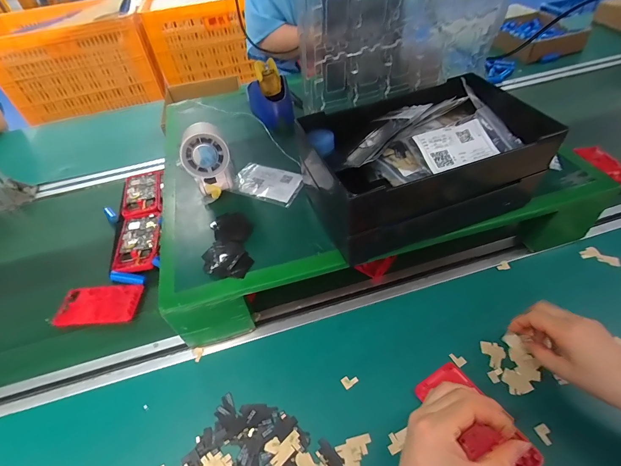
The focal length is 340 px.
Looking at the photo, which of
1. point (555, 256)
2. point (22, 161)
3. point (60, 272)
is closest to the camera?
point (555, 256)

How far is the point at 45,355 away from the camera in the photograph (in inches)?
19.21

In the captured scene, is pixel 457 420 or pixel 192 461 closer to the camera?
pixel 457 420

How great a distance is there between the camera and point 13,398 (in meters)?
0.430

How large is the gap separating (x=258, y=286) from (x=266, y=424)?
0.517 feet

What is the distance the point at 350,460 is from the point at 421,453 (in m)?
0.124

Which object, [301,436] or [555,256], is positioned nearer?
[301,436]

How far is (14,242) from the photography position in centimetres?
64.6

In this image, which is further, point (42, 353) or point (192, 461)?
point (42, 353)

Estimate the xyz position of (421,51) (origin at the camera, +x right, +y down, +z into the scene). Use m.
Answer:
(0.139, -0.226, 0.423)

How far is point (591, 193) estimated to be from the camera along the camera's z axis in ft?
1.480

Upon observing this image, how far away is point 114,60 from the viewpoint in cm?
151.5

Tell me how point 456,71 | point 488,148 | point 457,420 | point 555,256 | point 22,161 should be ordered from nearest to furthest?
1. point 457,420
2. point 488,148
3. point 456,71
4. point 555,256
5. point 22,161

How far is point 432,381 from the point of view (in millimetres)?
402

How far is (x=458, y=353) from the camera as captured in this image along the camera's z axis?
0.424 metres

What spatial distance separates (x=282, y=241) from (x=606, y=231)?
1.604 ft

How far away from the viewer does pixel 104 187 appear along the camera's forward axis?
0.707 m

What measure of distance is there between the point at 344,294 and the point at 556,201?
315mm

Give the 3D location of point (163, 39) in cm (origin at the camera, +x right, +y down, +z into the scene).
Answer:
(-66.5, -87.2, 153.4)

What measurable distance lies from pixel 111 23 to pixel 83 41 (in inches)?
5.50

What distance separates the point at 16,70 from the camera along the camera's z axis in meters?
1.399

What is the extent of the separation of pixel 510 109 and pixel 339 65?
0.712 ft

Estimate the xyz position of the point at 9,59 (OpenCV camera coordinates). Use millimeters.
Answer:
(-1213, -701, 1371)
